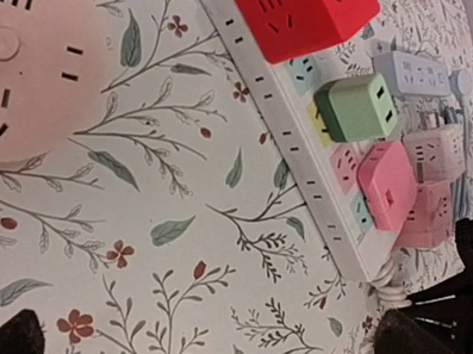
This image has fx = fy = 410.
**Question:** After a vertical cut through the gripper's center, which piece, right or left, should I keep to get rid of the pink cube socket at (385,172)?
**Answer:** Left.

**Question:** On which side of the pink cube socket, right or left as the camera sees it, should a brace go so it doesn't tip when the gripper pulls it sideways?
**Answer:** Left.

